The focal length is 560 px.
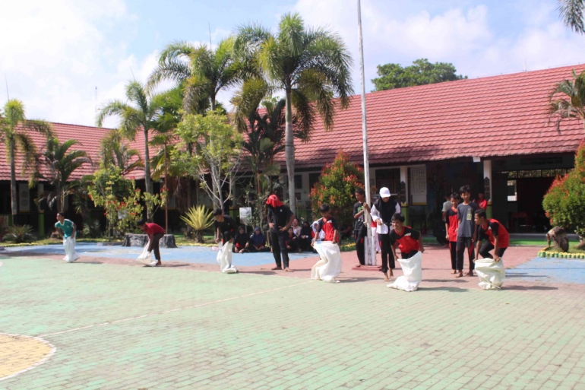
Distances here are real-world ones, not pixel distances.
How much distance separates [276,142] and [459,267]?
37.4 ft

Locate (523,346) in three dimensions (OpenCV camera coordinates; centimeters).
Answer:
(247, 162, 600)

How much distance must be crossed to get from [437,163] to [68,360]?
669 inches

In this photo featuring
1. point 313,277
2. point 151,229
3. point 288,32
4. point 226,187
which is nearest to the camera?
point 313,277

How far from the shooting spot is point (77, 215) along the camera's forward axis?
28.5 meters

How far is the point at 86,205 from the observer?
2566 cm

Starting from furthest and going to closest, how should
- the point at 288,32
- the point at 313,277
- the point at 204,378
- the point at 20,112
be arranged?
1. the point at 20,112
2. the point at 288,32
3. the point at 313,277
4. the point at 204,378

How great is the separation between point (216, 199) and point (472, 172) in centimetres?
1022

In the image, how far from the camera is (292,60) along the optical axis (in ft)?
61.9

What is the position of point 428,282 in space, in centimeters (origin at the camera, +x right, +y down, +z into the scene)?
(260, 166, 1068)

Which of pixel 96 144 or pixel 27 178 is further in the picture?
pixel 96 144

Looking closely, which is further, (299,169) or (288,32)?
(299,169)

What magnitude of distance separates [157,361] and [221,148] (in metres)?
14.4

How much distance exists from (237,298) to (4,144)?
2164cm

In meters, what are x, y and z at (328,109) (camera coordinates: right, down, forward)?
(1.26, -2.98, 19.62)

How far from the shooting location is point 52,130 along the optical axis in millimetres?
25219

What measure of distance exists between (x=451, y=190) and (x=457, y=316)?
16.0 metres

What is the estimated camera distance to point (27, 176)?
997 inches

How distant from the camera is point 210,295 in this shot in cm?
980

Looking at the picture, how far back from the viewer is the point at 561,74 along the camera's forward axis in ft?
71.1

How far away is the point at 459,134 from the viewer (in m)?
20.3

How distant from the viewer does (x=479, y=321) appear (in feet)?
23.6
